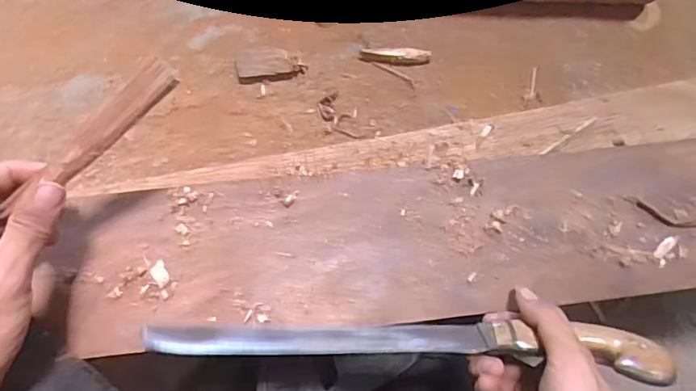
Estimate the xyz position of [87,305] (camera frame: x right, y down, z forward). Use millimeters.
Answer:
(-183, 78, 365)

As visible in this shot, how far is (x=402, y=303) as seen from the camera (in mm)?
375

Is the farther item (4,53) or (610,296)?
(4,53)

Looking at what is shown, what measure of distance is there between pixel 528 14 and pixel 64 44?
0.531 meters

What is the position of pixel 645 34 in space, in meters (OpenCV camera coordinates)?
(0.368, -0.199, 0.643)

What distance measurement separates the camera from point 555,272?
1.264 ft

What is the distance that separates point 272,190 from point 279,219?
2.2cm

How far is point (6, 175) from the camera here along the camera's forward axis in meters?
0.305

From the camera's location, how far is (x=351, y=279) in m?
0.376

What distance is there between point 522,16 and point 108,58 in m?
0.477

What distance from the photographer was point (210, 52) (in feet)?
1.948

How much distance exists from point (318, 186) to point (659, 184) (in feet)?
0.856

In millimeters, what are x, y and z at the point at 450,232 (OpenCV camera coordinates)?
(76, 27, 385)

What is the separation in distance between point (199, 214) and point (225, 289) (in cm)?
5.7

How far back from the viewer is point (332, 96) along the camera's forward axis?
591 mm

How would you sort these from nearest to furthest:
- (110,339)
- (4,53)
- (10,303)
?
(10,303), (110,339), (4,53)

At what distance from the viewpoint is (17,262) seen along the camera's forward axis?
0.911 ft

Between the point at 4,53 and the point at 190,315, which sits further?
the point at 4,53

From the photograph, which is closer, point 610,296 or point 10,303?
point 10,303

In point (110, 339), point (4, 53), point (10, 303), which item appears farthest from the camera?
point (4, 53)

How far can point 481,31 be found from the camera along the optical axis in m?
0.609

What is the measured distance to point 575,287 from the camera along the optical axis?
38.4 centimetres

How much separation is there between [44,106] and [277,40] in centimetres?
27.0
